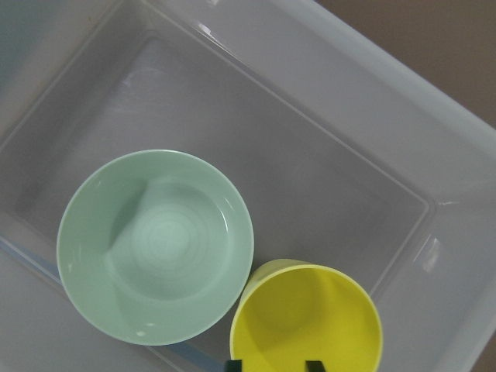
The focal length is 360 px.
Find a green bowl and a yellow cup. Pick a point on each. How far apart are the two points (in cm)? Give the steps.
Green bowl: at (156, 239), depth ≈ 26.7 cm
Yellow cup: at (302, 311), depth ≈ 25.4 cm
Offset in the image plane ≈ 11.7 cm
Depth offset = 26.7 − 25.4 = 1.3 cm
Straight-line distance = √(offset in the image plane² + depth offset²) = √(11.7² + 1.3²) = 11.8 cm
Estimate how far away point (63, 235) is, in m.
0.222
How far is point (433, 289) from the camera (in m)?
0.227
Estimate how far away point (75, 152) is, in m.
0.271
